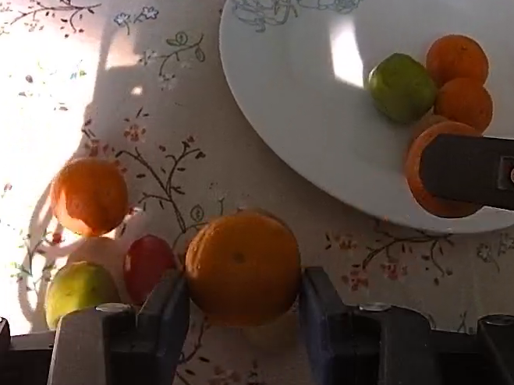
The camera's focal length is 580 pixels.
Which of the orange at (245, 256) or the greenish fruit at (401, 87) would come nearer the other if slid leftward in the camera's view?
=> the greenish fruit
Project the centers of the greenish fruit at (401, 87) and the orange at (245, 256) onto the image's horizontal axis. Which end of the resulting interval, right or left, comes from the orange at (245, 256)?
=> left
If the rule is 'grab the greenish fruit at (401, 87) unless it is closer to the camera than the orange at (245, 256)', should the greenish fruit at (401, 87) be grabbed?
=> yes
